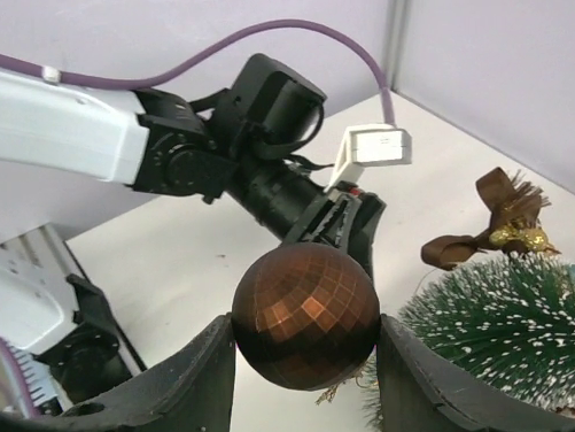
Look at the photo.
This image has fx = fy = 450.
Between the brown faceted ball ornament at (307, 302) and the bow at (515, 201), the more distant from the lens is the bow.
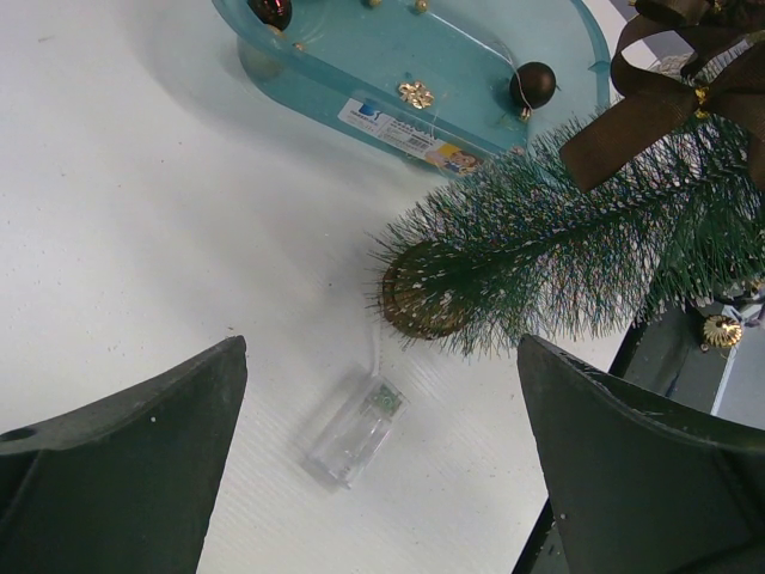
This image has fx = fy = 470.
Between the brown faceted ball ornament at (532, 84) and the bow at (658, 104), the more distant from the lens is the brown faceted ball ornament.
